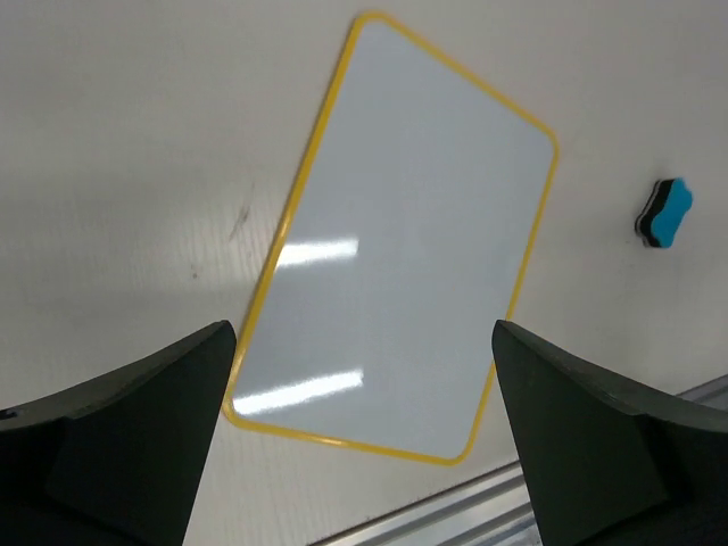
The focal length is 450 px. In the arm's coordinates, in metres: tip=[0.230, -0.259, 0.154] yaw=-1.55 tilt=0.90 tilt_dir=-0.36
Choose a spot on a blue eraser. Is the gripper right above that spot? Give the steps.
Blue eraser: pixel (668, 205)
Where the gripper would land: (262, 291)
Error right in the image: about 0.407 m
Error up in the image: about 0.073 m
Image right, in the arm's axes = (cos(yaw), sin(yaw)) = (cos(-1.55), sin(-1.55)) = (0.021, -1.000)
Image up, in the arm's axes = (-sin(yaw), cos(yaw)) = (1.000, 0.021)
Move = error right * image right + error up * image up = 0.407 * (0.021, -1.000) + 0.073 * (1.000, 0.021) = (0.082, -0.405) m
Goal = tip + move = (0.230, -0.259) + (0.082, -0.405) = (0.312, -0.664) m
Distance to move = sqrt(0.082^2 + (-0.405)^2) = 0.413 m
Lined up (within 0.02 m)? 0.413 >= 0.02, so no
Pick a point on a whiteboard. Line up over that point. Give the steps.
Whiteboard: pixel (395, 266)
Where the gripper would land: (262, 291)
Error right in the image: about 0.098 m
Error up in the image: about 0.014 m
Image right, in the arm's axes = (cos(yaw), sin(yaw)) = (cos(-1.55), sin(-1.55)) = (0.021, -1.000)
Image up, in the arm's axes = (-sin(yaw), cos(yaw)) = (1.000, 0.021)
Move = error right * image right + error up * image up = 0.098 * (0.021, -1.000) + 0.014 * (1.000, 0.021) = (0.016, -0.098) m
Goal = tip + move = (0.230, -0.259) + (0.016, -0.098) = (0.246, -0.357) m
Distance to move = sqrt(0.016^2 + (-0.098)^2) = 0.099 m
Lined up to begin with (within 0.02 m)? 0.099 >= 0.02, so no
